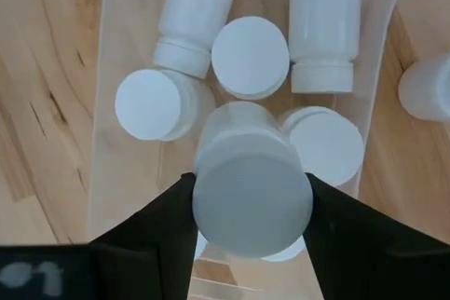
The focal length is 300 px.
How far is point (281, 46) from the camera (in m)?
0.137
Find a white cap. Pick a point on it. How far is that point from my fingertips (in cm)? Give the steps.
Where the fingertips would meet: at (252, 189), depth ≈ 11.0 cm
White cap: at (250, 50), depth ≈ 14.0 cm
Ahead = object depth − fingertip depth = 14.0 − 11.0 = 3.0 cm
Right of the fingertips ≈ 0.2 cm
Down from the fingertips ≈ -5.9 cm
Distance = √(ahead² + right² + down²) = √(3.0² + 0.2² + (-5.9)²) = 6.6 cm
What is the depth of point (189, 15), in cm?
17.4
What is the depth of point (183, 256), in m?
0.080
